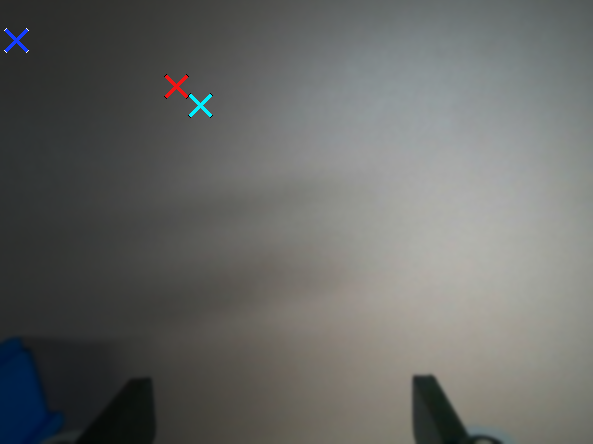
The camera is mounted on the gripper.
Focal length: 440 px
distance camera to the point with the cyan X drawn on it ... 51 cm
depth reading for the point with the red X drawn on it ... 50 cm
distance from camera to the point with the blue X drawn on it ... 51 cm
